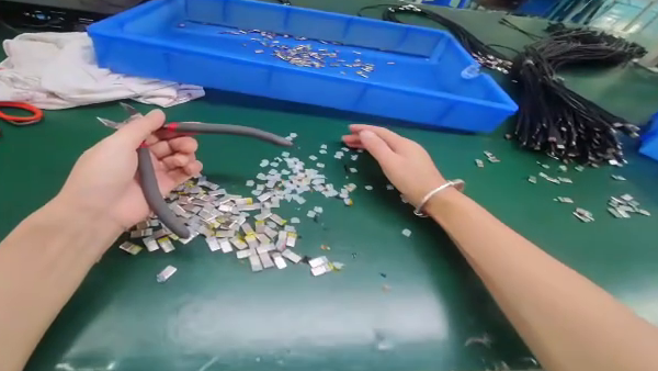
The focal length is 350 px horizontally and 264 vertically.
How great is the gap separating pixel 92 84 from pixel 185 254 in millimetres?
300

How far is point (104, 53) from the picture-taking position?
0.37 meters

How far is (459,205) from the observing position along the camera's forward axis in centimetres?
32.0

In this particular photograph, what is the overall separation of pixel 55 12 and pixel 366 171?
23.72 inches

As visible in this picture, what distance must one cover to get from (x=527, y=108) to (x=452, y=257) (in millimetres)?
394

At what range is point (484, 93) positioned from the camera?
0.51 meters

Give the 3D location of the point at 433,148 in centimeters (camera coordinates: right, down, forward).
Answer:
(14.3, -6.9, 47.4)

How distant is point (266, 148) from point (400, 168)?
0.16 metres

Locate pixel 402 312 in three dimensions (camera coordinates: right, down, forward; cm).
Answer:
(5.6, 12.7, 29.6)

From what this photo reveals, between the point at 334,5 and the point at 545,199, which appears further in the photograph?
the point at 334,5

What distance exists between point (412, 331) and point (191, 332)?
159mm

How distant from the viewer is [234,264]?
29.4 centimetres

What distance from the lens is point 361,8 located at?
0.89 meters

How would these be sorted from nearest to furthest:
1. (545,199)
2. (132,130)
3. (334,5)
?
(132,130) < (545,199) < (334,5)

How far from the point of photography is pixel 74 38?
385mm

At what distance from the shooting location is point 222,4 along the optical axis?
59.6 cm

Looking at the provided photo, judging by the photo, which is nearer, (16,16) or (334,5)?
(16,16)

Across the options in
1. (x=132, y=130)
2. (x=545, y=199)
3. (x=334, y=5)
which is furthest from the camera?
(x=334, y=5)

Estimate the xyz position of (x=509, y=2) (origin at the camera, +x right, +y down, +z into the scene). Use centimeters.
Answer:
(212.5, -284.3, 372.6)

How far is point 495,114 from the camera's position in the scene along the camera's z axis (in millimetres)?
474

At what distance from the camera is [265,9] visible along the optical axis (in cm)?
61.2

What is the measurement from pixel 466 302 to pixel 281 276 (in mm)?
157
